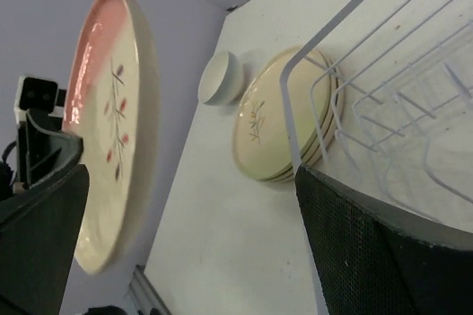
If you compare the pink-and-cream plate at (112,96) and the dish rack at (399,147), the one nearest the gripper jaws is the pink-and-cream plate.
Relative to the end effector, the cream plate at (260,143) falls on the right.
Along the camera's viewing axis, the cream plate at (260,143) is 529 mm out.
